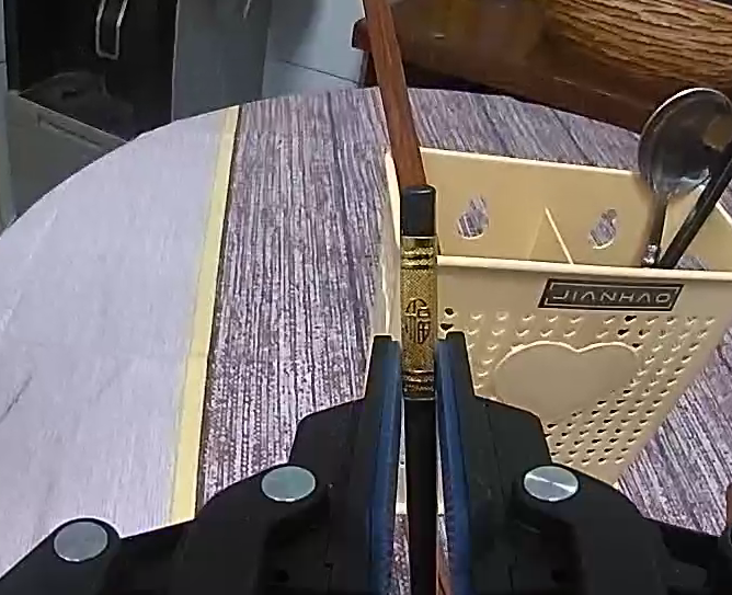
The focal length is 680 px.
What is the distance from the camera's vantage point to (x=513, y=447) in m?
0.092

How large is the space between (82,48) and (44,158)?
184 millimetres

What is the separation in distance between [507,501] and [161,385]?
28.9 cm

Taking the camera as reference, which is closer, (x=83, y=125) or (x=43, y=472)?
(x=43, y=472)

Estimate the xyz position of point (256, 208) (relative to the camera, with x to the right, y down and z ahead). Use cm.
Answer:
(-7.8, -6.2, 47.5)

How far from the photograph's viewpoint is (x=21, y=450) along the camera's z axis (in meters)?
0.293

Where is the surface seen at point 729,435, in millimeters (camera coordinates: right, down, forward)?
(213, 91, 356)

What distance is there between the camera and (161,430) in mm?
320

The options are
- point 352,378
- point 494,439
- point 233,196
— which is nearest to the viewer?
point 494,439

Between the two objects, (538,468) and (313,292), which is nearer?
(538,468)

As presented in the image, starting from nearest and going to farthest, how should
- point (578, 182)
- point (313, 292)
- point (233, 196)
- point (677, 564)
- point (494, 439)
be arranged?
point (677, 564), point (494, 439), point (578, 182), point (313, 292), point (233, 196)

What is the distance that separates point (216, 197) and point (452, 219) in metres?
0.253

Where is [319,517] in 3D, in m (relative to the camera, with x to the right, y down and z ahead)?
(-0.006, 0.028, 0.081)

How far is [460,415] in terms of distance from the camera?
0.097 metres

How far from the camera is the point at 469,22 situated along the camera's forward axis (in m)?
0.910

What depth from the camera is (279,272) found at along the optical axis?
0.426 m

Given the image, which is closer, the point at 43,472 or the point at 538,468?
the point at 538,468

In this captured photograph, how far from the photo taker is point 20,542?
25.6cm

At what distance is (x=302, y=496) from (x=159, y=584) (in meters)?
0.021

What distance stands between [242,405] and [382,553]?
0.895 ft

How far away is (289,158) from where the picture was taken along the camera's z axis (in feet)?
1.732

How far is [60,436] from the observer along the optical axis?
11.97 inches

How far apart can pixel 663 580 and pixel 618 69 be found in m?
0.858
